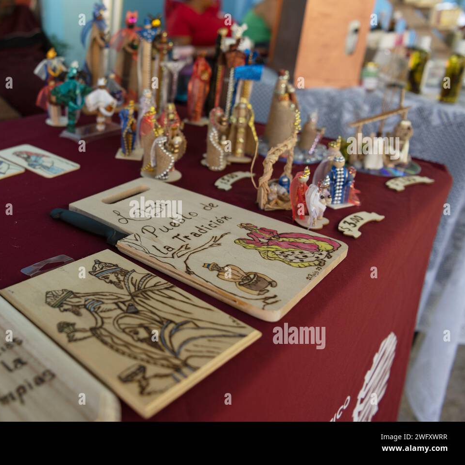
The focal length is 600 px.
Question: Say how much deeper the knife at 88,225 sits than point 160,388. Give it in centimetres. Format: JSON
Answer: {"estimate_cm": 21.5}

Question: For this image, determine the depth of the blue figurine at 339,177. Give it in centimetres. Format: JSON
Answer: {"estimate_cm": 81.2}

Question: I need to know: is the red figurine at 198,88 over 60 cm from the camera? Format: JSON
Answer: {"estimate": true}

